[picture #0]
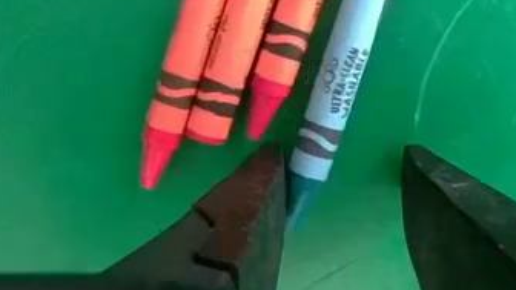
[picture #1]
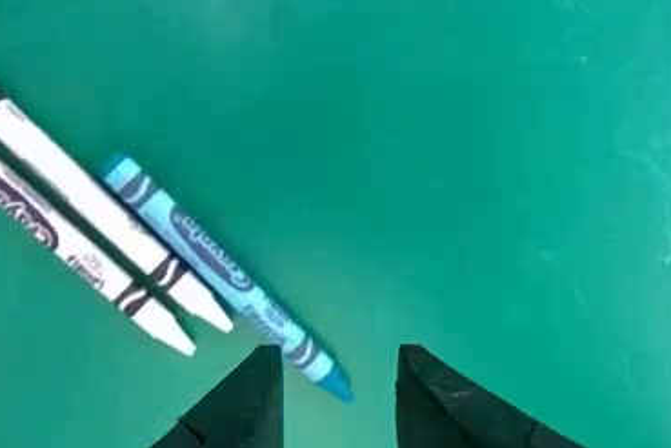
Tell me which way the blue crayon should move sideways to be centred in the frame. right
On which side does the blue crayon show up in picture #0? right
